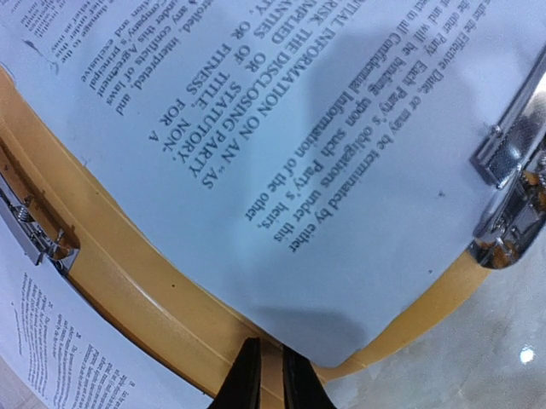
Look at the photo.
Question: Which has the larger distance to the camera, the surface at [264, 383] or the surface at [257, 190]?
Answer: The surface at [264, 383]

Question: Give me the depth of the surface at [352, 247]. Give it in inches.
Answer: 2.7 in

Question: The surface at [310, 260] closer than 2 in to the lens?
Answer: No

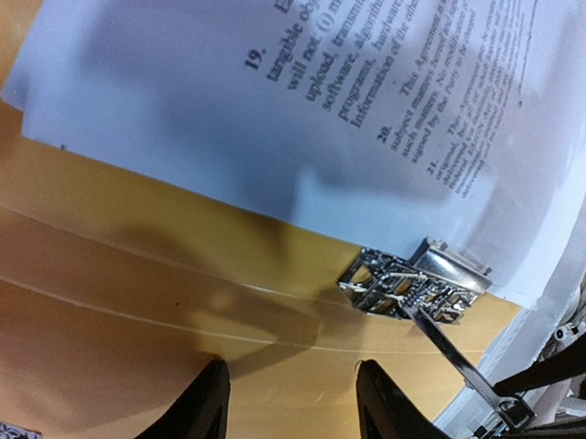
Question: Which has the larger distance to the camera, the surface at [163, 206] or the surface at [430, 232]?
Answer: The surface at [430, 232]

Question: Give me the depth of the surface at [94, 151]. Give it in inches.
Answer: 1.9 in

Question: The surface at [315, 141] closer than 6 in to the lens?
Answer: Yes

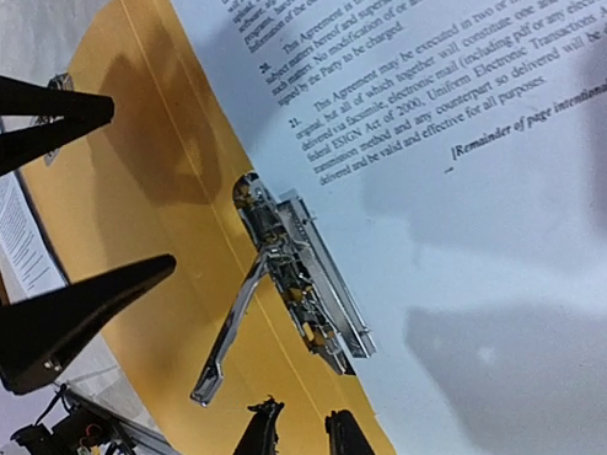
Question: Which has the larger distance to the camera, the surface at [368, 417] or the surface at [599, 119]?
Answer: The surface at [368, 417]

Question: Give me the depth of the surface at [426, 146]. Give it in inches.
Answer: 4.6 in

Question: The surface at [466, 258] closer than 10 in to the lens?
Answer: Yes

